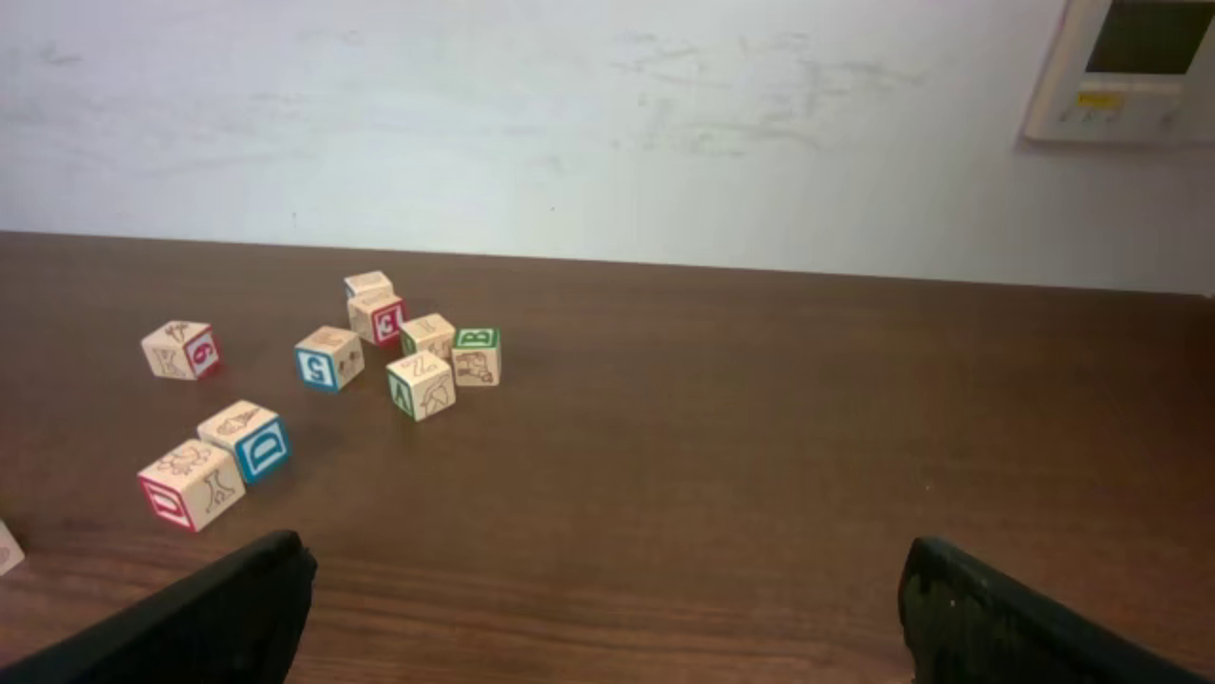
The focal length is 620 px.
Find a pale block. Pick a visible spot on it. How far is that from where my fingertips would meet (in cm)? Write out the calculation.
Where the fingertips would meet: pixel (600, 566), depth ≈ 9.5 cm
Pale block: pixel (192, 483), depth ≈ 29.9 cm
Ahead = object depth − fingertip depth = 29.9 − 9.5 = 20.4 cm
Right of the fingertips ≈ -20.0 cm
Down from the fingertips ≈ 3.5 cm
Total distance = √(ahead² + right² + down²) = √(20.4² + (-20.0)² + 3.5²) = 28.8 cm
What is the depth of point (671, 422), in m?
0.399
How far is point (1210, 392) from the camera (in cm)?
45.1
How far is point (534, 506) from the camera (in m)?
0.332
